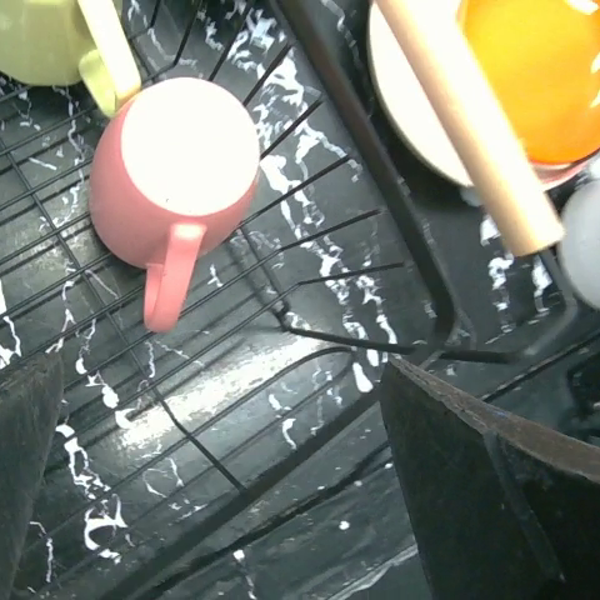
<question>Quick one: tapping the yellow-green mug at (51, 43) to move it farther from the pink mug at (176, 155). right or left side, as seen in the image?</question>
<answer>Right</answer>
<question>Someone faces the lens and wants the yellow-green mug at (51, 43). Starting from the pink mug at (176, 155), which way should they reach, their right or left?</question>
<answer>Right</answer>
